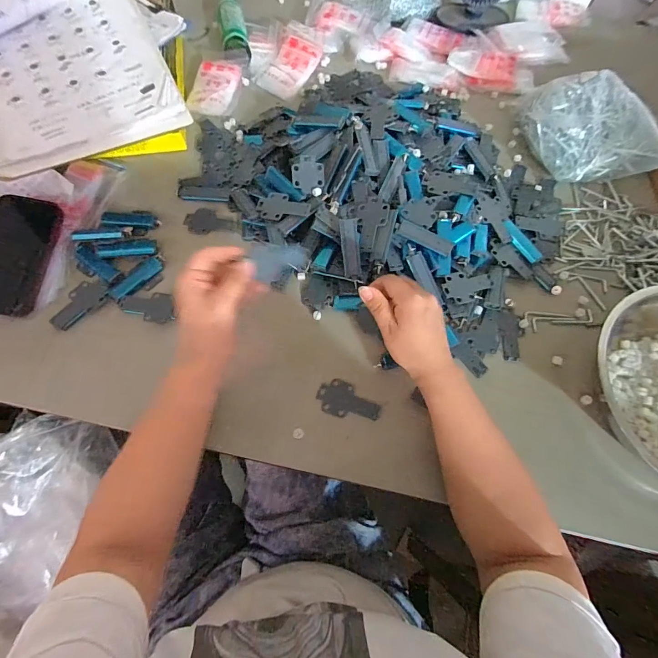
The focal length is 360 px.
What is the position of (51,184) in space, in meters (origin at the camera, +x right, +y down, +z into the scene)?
(-0.406, -0.210, 0.532)

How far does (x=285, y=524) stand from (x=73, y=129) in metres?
0.566

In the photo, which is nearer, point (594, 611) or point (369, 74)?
point (594, 611)

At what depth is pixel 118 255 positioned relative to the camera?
50.0 cm

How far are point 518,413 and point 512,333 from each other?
0.345ft

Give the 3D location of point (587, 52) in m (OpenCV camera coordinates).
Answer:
(0.674, -0.720, 0.949)

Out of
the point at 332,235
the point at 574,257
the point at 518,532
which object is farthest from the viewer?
the point at 574,257

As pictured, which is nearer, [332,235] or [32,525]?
[332,235]

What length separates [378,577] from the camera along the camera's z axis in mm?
495

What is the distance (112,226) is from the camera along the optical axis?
0.518m

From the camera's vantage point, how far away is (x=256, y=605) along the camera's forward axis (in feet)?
1.372

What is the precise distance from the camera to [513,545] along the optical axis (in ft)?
1.111

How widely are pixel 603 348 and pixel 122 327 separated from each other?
58.2 centimetres

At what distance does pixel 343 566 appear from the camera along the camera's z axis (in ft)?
1.574

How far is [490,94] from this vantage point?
667 mm

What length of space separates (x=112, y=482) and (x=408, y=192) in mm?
485

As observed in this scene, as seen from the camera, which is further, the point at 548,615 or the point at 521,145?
the point at 521,145

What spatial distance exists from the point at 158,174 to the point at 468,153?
1.619 feet

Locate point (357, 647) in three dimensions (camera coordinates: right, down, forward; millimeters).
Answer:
(22, 247, 282)

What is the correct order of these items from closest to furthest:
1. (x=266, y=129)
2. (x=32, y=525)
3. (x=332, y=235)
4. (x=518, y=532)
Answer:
(x=518, y=532) < (x=332, y=235) < (x=266, y=129) < (x=32, y=525)

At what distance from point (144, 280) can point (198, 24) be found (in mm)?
575

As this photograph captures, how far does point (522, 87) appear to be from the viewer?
674 mm

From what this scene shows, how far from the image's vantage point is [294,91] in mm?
651
